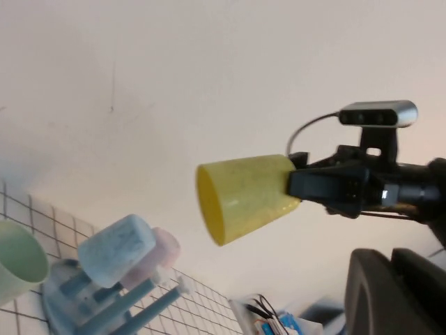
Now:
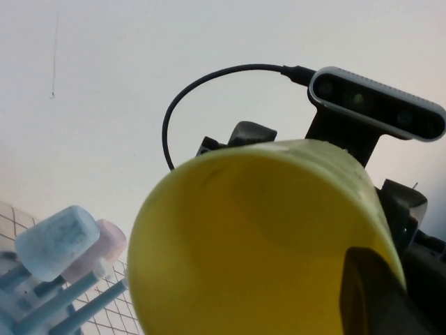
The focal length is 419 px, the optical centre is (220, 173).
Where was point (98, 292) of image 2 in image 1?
[153, 299]
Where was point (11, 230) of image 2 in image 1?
[72, 239]
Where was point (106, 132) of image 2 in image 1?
[160, 143]
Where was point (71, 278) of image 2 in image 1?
[128, 285]
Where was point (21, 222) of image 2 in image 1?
[82, 231]
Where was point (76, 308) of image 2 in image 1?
[132, 314]
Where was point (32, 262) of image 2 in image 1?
[93, 269]
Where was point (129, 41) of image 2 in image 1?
[182, 55]
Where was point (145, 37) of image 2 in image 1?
[197, 51]
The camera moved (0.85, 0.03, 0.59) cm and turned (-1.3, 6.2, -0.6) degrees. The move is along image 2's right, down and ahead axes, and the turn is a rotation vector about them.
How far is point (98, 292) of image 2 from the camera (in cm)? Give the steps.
In image 1: (153, 299)
Lens distortion: small
Without the rotation = (153, 299) rotated by (1.3, -6.2, 0.6) degrees = (105, 291)
Parallax in x = 105 − 98 = 7 px, too small to triangulate
Estimated depth ≈ 84.3 cm
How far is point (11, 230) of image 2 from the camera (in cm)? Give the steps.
In image 1: (72, 239)
Lens distortion: small
Without the rotation = (72, 239) rotated by (1.3, -6.2, 0.6) degrees = (19, 230)
Parallax in x = 19 − 11 = 8 px, too small to triangulate
Estimated depth ≈ 71.4 cm
